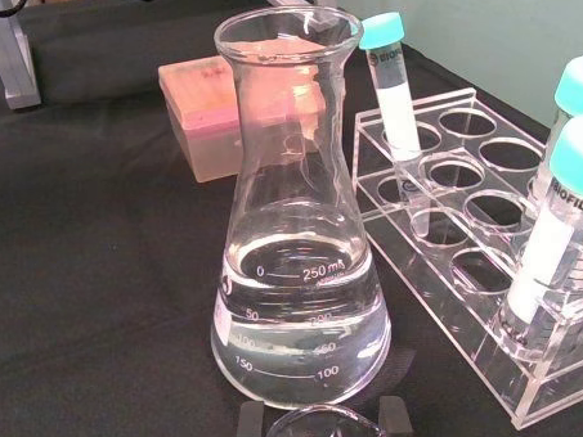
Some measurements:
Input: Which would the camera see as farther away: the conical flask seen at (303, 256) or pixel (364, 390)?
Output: pixel (364, 390)
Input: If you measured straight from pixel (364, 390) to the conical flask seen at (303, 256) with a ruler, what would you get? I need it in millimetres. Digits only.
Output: 84
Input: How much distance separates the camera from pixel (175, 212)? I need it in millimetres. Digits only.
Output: 333
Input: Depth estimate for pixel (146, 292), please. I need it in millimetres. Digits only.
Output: 279
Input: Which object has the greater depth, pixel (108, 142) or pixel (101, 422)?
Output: pixel (108, 142)
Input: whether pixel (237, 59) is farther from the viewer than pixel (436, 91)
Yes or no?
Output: No
